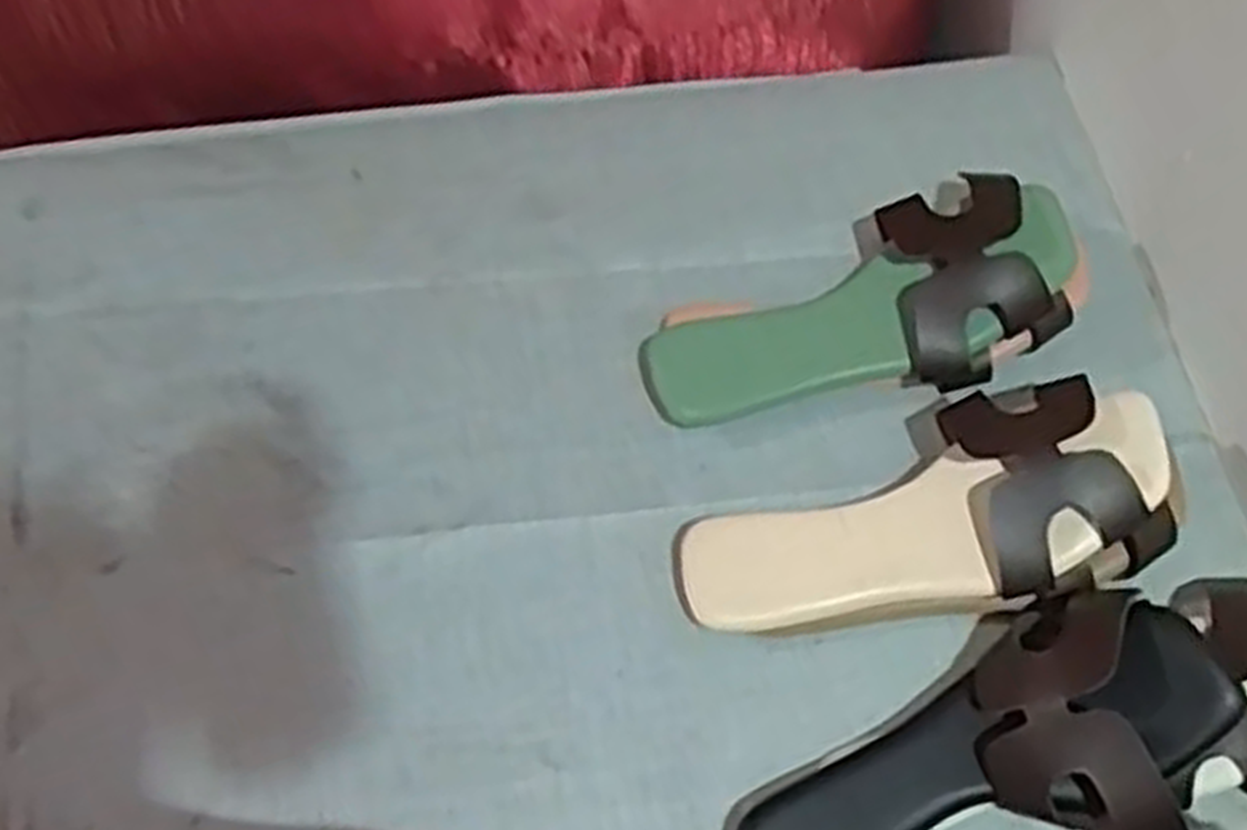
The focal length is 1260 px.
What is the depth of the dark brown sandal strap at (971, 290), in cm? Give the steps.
Opposite edges: (913, 195), (988, 380)
Physical span ≈ 11.0 cm
Span in pixels = √((988 − 913)² + (380 − 195)²) = 200 px
Distance from the camera = focal length × physical span ÷ span in pixels = 1260 × 11.0 ÷ 200 = 69.3 cm
